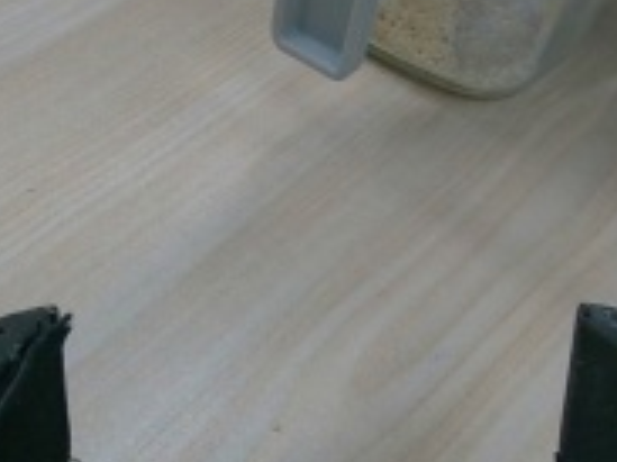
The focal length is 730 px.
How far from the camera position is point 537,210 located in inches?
7.10

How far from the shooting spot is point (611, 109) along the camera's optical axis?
0.681ft

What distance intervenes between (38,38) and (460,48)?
0.11 m

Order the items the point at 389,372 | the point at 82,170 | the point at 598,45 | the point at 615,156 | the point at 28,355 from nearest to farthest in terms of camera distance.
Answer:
the point at 28,355, the point at 389,372, the point at 82,170, the point at 615,156, the point at 598,45

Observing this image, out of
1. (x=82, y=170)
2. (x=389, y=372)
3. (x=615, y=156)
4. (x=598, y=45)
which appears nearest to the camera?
(x=389, y=372)

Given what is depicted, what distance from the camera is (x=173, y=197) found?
6.69 inches

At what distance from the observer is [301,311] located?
15.4cm

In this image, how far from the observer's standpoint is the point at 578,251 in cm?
17.4

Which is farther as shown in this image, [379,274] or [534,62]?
[534,62]

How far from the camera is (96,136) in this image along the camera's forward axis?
0.588ft

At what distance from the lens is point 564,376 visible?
152 millimetres

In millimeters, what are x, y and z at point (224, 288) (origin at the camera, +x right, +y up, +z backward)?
(-18, -12, -156)

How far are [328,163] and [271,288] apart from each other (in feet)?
0.13

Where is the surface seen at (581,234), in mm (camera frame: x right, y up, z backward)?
(64, -1, -177)

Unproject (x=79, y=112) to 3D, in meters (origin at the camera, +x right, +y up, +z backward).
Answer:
(-0.058, 0.029, -0.184)

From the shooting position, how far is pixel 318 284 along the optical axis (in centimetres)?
15.9

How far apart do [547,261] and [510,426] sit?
0.04m

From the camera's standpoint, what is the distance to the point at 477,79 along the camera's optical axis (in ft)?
0.65

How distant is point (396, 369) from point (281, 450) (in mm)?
30

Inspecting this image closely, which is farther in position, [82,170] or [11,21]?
[11,21]

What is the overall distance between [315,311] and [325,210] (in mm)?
28

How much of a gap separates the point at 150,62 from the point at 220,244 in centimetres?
6.4

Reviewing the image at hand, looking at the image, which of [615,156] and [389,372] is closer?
[389,372]
